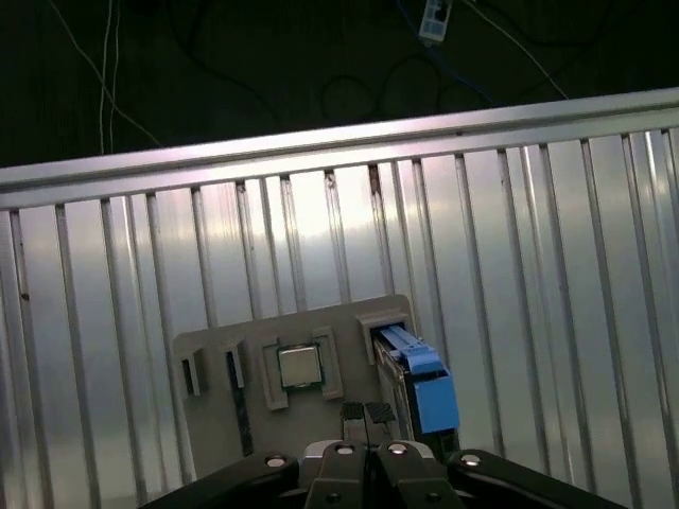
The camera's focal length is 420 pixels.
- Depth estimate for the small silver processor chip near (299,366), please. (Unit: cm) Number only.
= 35.2
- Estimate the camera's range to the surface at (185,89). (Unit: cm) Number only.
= 120.9
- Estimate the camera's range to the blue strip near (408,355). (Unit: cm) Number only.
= 22.3
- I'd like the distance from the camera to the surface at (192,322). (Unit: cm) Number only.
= 37.1
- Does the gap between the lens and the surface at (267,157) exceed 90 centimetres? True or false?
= false
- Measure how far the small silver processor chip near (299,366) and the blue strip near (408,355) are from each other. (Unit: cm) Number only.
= 15.2
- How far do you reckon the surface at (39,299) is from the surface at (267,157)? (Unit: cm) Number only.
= 23.7
